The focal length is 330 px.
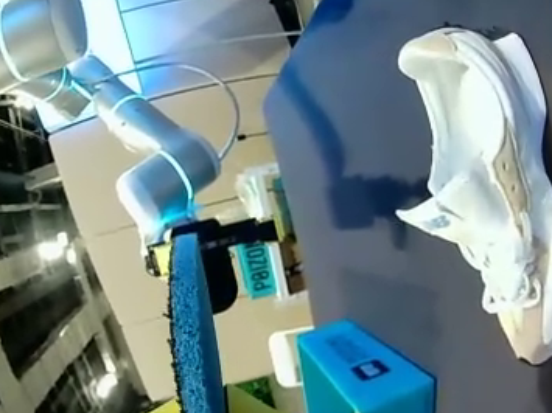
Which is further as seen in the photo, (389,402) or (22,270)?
(22,270)

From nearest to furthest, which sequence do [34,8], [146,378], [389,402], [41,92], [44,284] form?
1. [34,8]
2. [389,402]
3. [41,92]
4. [146,378]
5. [44,284]

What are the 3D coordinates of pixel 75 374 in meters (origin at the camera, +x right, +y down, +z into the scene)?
(-3.808, 3.188, 4.842)

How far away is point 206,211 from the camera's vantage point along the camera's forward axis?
2204 millimetres

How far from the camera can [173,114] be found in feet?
6.73

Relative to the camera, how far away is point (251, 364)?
246.9 cm

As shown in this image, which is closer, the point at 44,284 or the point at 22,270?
the point at 22,270

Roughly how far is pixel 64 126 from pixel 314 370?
81.71 inches

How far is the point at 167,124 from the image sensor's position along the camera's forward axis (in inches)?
22.30

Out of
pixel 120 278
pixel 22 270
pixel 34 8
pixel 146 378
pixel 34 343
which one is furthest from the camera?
pixel 22 270

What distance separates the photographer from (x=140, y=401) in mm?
6056

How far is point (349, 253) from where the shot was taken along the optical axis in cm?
69.4

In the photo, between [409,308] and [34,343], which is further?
[34,343]

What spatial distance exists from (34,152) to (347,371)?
23.352ft

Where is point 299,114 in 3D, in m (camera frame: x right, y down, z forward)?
(0.061, -0.224, 0.775)

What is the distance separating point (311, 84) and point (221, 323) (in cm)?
212.5

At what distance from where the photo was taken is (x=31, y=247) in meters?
4.82

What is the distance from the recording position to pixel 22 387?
10.844ft

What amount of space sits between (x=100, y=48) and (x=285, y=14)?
137.5cm

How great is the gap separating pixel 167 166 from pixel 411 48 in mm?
412

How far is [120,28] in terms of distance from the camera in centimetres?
150.3

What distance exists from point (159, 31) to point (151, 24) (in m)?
0.09

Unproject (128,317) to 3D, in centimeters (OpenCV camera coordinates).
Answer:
(-111.3, 83.2, 220.9)
